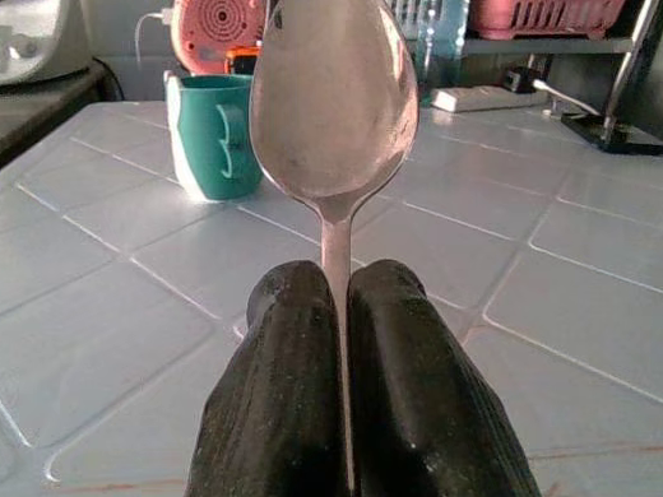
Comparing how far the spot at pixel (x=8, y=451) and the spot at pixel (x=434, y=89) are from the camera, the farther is the spot at pixel (x=434, y=89).
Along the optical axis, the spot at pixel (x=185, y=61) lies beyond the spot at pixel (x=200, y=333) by 460 mm.
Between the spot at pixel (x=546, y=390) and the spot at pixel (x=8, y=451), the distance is 228 mm.
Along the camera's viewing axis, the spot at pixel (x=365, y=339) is 75 mm out.
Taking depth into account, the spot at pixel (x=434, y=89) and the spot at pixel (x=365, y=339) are 747 mm apart.
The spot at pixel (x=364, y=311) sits 80 mm from the camera.
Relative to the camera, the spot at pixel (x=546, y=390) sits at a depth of 239 mm.
